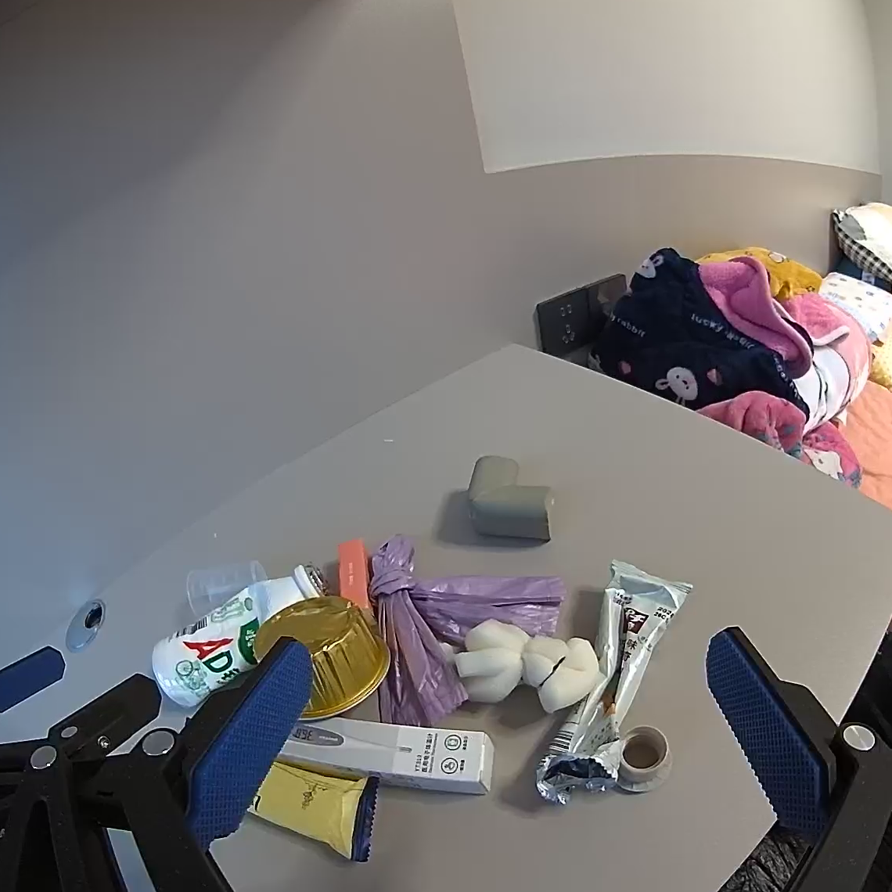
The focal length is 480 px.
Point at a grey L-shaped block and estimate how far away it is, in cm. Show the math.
Location: (509, 499)
Endpoints: (467, 494), (552, 502)
Span in the image = sqrt((552 - 467)**2 + (502 - 494)**2) = 85 px
Physical span ~ 5.9 cm
Depth = focal length * physical span / span in the image = 480 * 5.9 / 85 = 33.3 cm
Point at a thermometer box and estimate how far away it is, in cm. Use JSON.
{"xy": [400, 752], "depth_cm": 20.5}
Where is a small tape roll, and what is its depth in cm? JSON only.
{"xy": [646, 756], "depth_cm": 19.6}
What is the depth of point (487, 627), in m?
0.25
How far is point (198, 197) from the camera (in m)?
0.27
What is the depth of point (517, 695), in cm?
24.9
